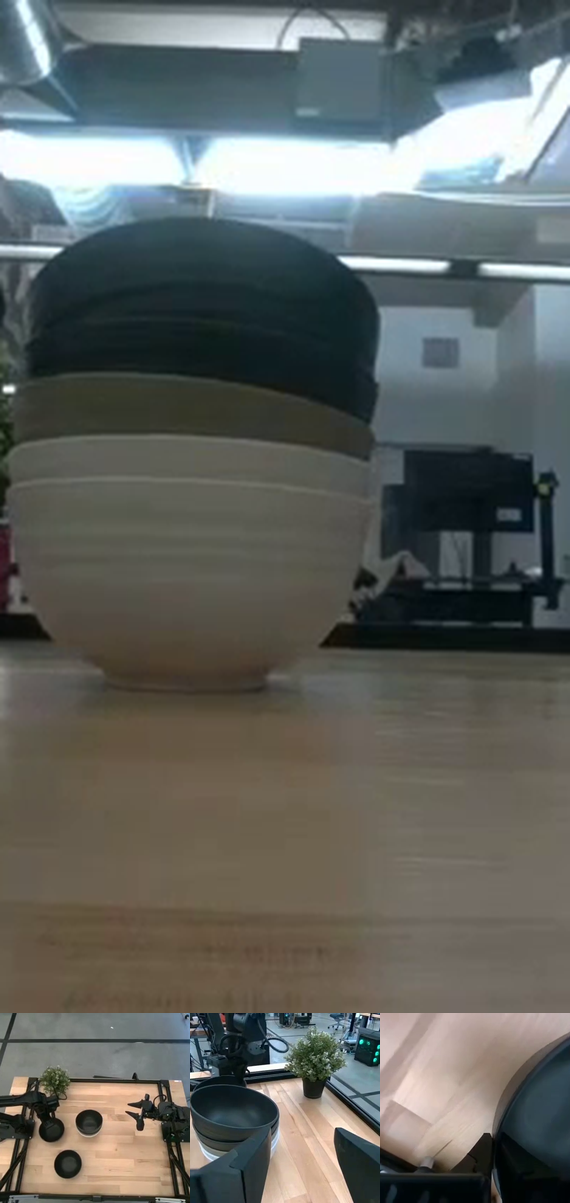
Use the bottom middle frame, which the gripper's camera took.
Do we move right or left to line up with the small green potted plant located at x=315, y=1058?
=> right
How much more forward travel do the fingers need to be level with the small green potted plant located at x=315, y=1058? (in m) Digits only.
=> 0.416
